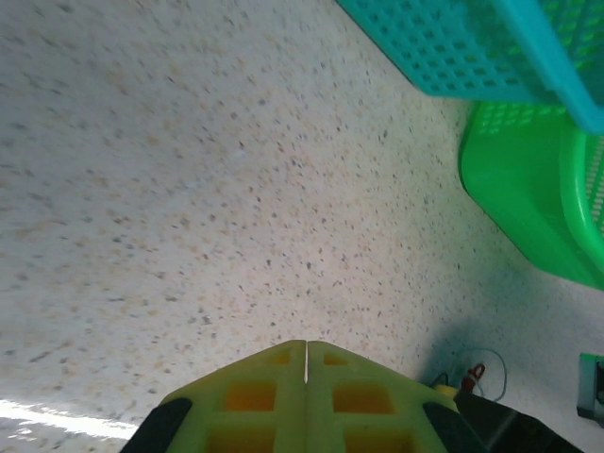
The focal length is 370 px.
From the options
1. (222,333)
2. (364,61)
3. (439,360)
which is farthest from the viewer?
(439,360)

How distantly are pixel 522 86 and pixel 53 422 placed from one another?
26.9cm

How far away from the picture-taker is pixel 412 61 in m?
0.23

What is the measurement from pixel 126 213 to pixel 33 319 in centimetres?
5.5

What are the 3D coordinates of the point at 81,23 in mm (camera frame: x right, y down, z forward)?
(-90, -83, 148)

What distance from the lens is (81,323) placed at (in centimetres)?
15.4

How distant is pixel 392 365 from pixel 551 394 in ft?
0.98

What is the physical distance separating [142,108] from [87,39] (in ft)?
0.11

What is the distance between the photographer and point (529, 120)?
241 millimetres

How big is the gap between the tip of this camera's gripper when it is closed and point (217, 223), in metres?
0.11

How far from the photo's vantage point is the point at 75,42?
0.15 metres

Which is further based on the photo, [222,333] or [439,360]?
[439,360]

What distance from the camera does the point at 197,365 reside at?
0.18 metres

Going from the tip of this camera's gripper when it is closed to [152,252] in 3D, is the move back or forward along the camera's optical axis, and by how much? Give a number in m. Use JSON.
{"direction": "forward", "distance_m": 0.076}

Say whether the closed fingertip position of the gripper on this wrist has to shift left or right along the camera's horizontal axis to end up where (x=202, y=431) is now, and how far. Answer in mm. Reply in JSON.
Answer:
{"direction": "left", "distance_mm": 17}

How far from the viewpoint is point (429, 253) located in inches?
11.21

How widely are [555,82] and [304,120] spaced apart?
121mm

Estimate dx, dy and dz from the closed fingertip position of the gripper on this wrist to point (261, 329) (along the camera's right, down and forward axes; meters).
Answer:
(-0.024, 0.024, 0.111)

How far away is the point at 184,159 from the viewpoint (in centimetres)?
17.5

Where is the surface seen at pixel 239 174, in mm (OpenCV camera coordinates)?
(-33, -27, 191)

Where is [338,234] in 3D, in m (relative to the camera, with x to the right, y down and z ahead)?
(0.023, 0.005, 0.231)

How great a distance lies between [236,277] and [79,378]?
8.1 centimetres

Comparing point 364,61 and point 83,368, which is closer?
point 83,368

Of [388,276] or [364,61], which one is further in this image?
[388,276]

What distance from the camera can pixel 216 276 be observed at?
0.615ft

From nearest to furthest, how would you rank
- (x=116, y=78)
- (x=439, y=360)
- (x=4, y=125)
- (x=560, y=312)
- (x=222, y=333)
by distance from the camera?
(x=4, y=125) → (x=116, y=78) → (x=222, y=333) → (x=439, y=360) → (x=560, y=312)

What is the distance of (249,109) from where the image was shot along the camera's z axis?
0.630ft
